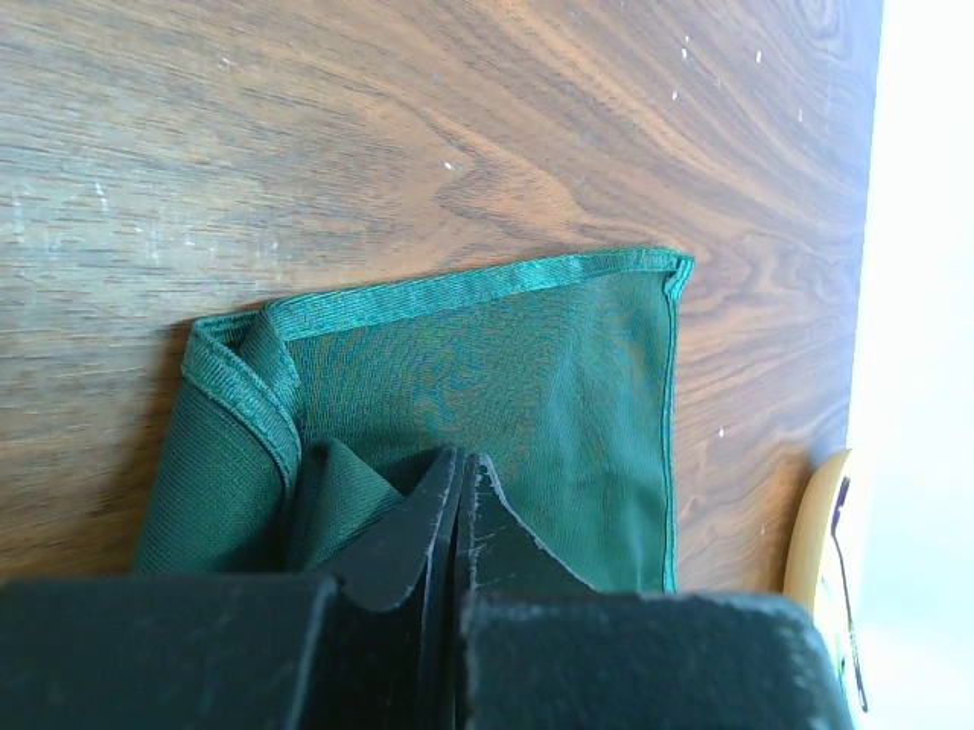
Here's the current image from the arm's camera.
Left or right: where is the cloth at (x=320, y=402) relative to the jaws? left
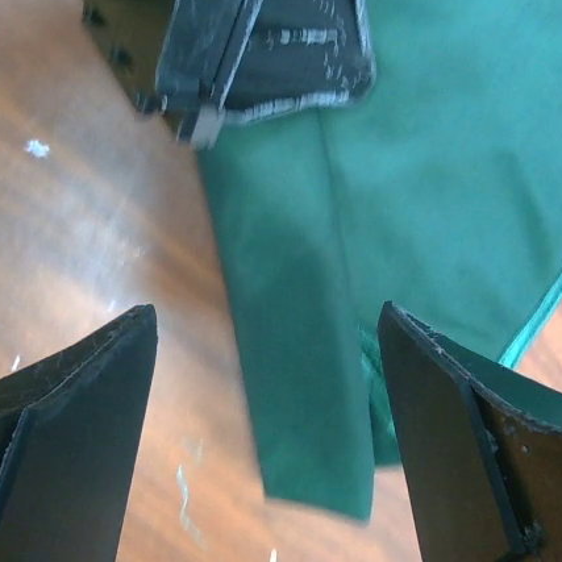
Left or right: where is the green napkin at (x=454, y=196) relative to the jaws? right
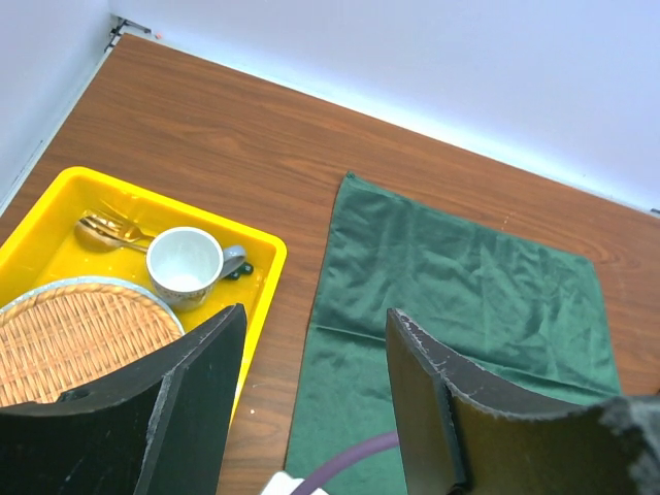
Left or right: where is the yellow plastic tray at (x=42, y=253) relative to the jaws? left
